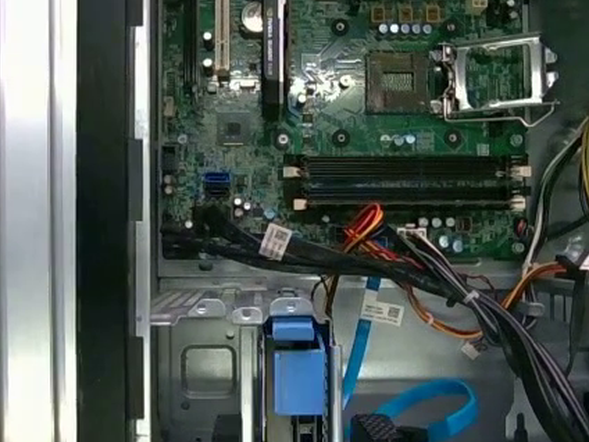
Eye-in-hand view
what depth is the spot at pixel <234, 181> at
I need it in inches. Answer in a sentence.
The distance from the camera to the spot at pixel <234, 181> is 14.4 inches.

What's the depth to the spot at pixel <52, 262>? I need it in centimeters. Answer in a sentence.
The spot at pixel <52, 262> sits 37.4 centimeters from the camera.

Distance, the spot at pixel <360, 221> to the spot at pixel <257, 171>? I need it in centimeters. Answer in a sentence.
The distance of the spot at pixel <360, 221> from the spot at pixel <257, 171> is about 8.8 centimeters.

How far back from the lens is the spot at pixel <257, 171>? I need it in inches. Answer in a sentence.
From where the picture was taken, the spot at pixel <257, 171> is about 14.4 inches away.

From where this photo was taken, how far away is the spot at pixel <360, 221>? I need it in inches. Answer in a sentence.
The spot at pixel <360, 221> lies at roughly 12.3 inches from the camera.

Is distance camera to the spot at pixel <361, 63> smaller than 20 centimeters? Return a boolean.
False

